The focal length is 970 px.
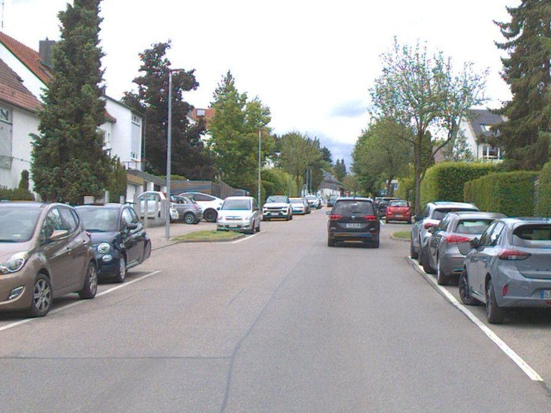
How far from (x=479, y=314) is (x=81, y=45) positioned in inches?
1176

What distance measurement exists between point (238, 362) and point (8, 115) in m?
38.7

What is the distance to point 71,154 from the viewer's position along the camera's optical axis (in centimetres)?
4071

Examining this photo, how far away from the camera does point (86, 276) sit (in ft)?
52.8

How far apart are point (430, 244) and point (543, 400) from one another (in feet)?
46.2

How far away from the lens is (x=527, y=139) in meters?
44.7

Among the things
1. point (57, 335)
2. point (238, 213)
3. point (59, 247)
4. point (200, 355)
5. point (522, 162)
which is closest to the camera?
point (200, 355)

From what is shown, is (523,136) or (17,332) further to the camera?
(523,136)

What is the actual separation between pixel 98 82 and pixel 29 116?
25.3 ft

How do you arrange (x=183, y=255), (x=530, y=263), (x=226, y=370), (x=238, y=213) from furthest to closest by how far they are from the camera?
(x=238, y=213) → (x=183, y=255) → (x=530, y=263) → (x=226, y=370)

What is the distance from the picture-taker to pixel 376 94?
41.3m

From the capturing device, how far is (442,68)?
1556 inches

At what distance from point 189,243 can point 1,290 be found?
1995 cm

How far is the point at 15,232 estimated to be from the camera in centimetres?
1441

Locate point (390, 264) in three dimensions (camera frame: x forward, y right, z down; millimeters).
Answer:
(24490, 2930, 1393)

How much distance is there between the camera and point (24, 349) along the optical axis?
1066 centimetres

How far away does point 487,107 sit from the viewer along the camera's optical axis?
43109 mm

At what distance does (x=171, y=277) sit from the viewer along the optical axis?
20088mm

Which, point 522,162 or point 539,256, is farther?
point 522,162

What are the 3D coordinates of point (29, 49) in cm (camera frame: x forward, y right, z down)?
(6610, -1630, -994)

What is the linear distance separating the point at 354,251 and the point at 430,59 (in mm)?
13485

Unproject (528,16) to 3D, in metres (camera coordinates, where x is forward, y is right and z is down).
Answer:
(42.64, 11.28, -8.09)

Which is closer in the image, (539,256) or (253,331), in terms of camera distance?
(253,331)
